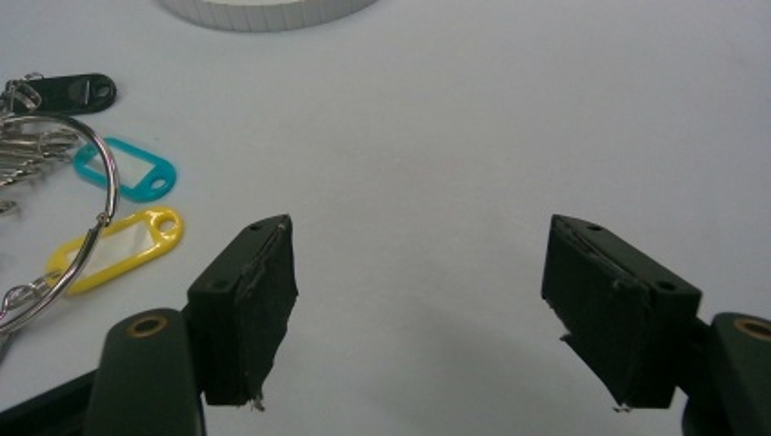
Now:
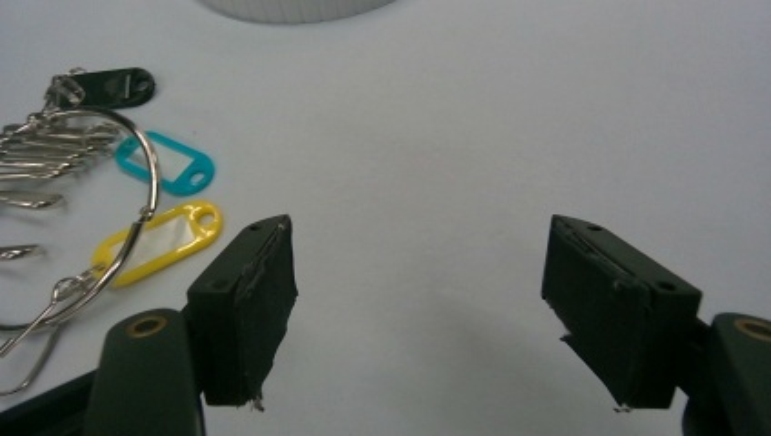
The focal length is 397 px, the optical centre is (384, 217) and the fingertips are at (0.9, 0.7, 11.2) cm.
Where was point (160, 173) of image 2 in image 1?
[119, 179]
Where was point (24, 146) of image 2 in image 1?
out of view
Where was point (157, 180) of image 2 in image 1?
[115, 186]
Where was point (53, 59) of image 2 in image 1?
[8, 63]
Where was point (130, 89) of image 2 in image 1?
[89, 95]
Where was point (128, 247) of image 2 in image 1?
[84, 254]
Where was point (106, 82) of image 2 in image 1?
[65, 88]
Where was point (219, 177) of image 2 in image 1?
[181, 183]
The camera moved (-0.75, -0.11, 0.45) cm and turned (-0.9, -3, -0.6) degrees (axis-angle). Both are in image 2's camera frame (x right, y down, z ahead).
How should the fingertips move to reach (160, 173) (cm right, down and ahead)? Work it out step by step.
Same point in image 1: (119, 179)
Lens distortion: small
With the camera's turn undone = (119, 179) rotated by (0.9, 3, 0.6) degrees = (148, 171)
Parallax in x = 148 - 160 = -12 px
Pixels from centre = 148 - 384 = -236 px
Depth = (focal length × move right - pixels from centre × move ahead) / parallax = (397 × (-0.75) - (-236) × 0.45) / (-12) = (-297.75 - (-106.2)) / (-12) = -191.55 / (-12) = 16.0 cm
Right of the camera = (x - centre x) × depth / focal length = (160 - 384) × 16.0 / 397 = -9.0 cm
Down from the camera = (y - centre y) × depth / focal length = (173 - 217) × 16.0 / 397 = -1.8 cm
Offset = (right, down, depth) - fingertips = (-9.0, -1.8, 16.0) - (0.9, 0.7, 11.2) = (-9.9, -2.5, 4.8) cm
Would closing now pinch that exact spot? no
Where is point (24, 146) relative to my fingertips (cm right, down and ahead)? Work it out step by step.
Same point in image 1: out of view, so can't triangulate
Estimated depth ≈ 16.2 cm
Right of the camera ≈ -14.9 cm
Down from the camera ≈ -2.9 cm
Offset = (right, down, depth) - fingertips = (-14.9, -2.9, 16.2) - (0.9, 0.7, 11.2) = (-15.8, -3.6, 5.0) cm
Would closing now pinch that exact spot? no
